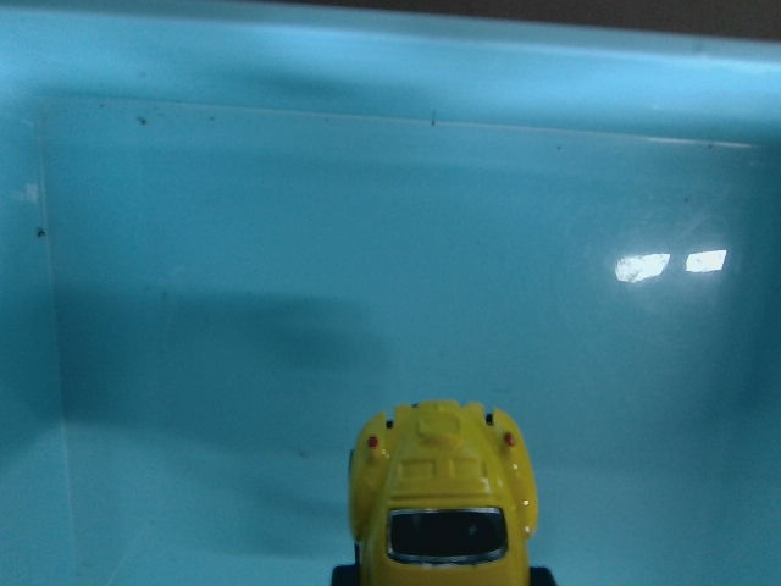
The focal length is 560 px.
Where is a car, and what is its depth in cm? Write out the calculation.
Location: (442, 496)
Edge pixels: (349, 493), (535, 493)
Size in pixels = 535 - 349 = 186 px
Real size ≈ 4.3 cm
Depth = focal length · real size / size in pixels = 560 · 4.3 / 186 = 12.9 cm
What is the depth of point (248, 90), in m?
0.180
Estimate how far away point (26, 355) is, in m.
0.197
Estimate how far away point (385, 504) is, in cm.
12.2
